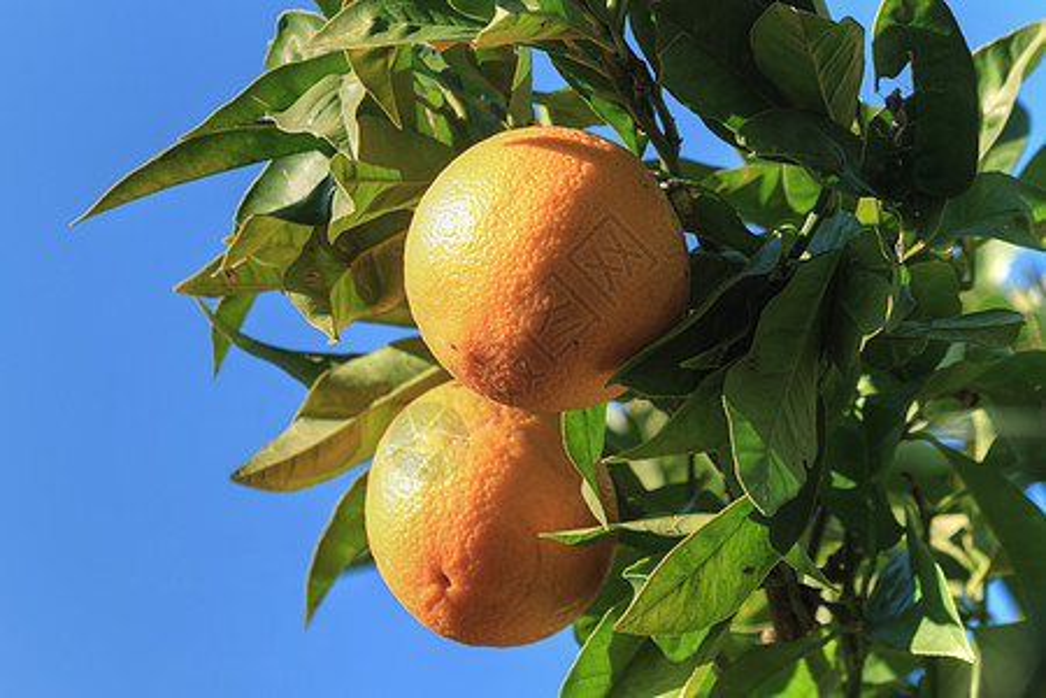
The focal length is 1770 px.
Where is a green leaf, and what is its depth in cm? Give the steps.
Position in the image: (779, 389)
Edges: (758, 508), (805, 264)
Span in the image = √((805 - 758)² + (508 - 264)²) = 248 px
Actual span ≈ 7.0 cm
Distance = focal length · actual span / span in the image = 1770 · 7.0 / 248 = 50.0 cm
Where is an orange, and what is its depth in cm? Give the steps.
Position in the image: (545, 266)
Edges: (447, 368), (642, 164)
Span in the image = √((642 - 447)² + (368 - 164)²) = 282 px
Actual span ≈ 7.8 cm
Distance = focal length · actual span / span in the image = 1770 · 7.8 / 282 = 49.0 cm
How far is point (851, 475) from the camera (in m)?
0.648
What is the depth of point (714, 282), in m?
0.532
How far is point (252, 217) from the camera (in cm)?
54.3
